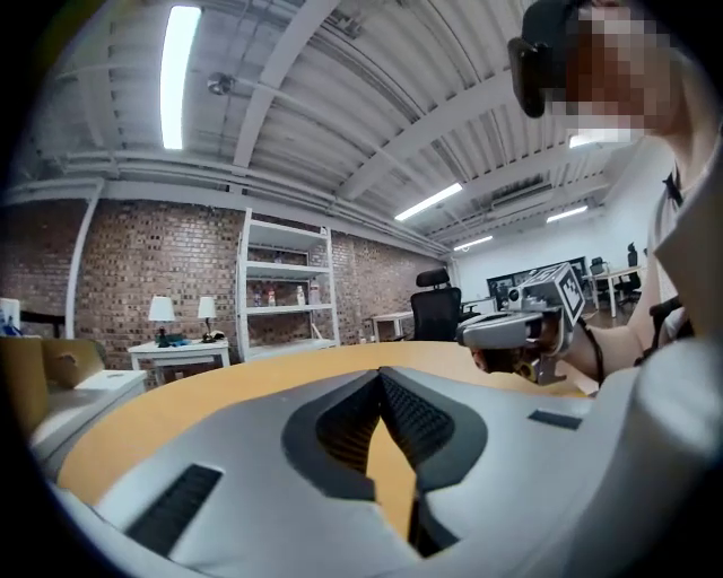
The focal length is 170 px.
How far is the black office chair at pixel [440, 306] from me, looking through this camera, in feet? 4.9
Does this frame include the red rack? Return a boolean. False
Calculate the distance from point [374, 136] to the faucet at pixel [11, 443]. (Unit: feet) No faucet in this image
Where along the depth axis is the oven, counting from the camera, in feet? Oven not visible
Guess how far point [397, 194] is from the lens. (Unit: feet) 9.6
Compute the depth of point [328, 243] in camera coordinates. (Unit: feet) 6.5
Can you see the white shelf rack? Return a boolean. True
